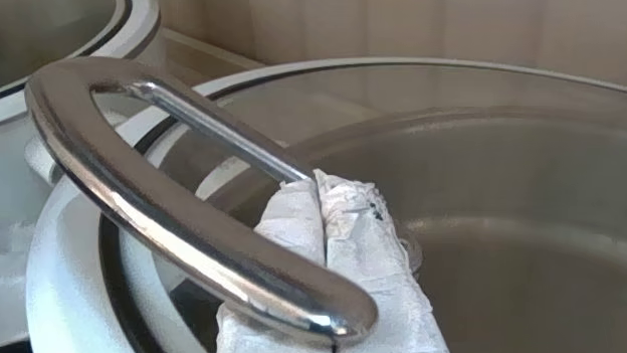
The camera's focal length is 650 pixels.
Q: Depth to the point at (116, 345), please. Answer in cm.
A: Roughly 13.3 cm from the viewpoint.
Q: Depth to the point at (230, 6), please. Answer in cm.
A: Roughly 65.0 cm from the viewpoint.
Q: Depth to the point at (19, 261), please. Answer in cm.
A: Roughly 19.5 cm from the viewpoint.
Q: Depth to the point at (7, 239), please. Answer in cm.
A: Roughly 20.3 cm from the viewpoint.
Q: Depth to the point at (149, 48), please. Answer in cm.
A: Roughly 50.9 cm from the viewpoint.
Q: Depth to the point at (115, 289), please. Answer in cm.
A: Roughly 15.1 cm from the viewpoint.
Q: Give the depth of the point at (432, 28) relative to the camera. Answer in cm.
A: It's about 49.0 cm away.
